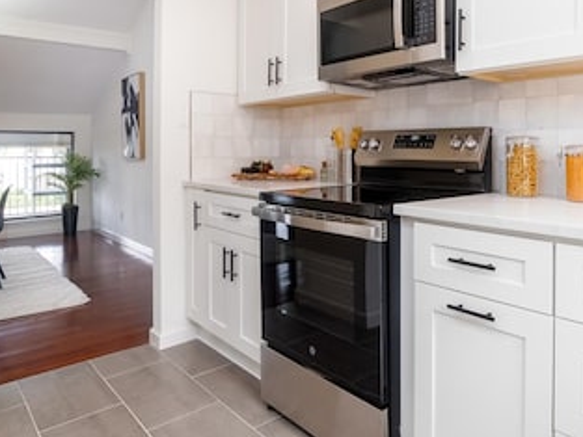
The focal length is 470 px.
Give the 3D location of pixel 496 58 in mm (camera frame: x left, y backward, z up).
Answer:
(-685, -1427, 535)

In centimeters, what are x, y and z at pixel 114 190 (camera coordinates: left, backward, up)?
(208, -651, 41)

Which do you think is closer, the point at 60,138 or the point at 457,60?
the point at 457,60

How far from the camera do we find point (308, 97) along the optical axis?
256 centimetres

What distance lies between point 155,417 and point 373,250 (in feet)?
4.15

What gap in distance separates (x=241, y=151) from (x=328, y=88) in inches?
39.5

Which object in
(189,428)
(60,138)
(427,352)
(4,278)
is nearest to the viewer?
(427,352)

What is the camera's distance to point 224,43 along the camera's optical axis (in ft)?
9.66

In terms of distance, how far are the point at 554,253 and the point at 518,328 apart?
23 cm

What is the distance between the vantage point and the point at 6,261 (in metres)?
5.51

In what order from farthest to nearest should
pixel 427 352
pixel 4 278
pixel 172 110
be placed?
pixel 4 278 > pixel 172 110 > pixel 427 352

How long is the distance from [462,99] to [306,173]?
1.09m

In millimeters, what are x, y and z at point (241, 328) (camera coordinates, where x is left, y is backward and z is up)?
(201, -2464, -501)

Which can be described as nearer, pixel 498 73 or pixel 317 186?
pixel 498 73

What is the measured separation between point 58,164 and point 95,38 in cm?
249

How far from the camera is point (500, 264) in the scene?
1.23 metres

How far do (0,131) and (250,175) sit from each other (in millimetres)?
5143

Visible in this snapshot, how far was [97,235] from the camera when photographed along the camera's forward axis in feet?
22.9

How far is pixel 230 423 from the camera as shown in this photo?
2.14 metres

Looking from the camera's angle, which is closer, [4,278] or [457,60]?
[457,60]

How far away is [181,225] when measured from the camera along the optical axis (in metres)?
2.98

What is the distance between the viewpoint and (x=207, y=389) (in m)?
2.44

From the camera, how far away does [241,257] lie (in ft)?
7.92
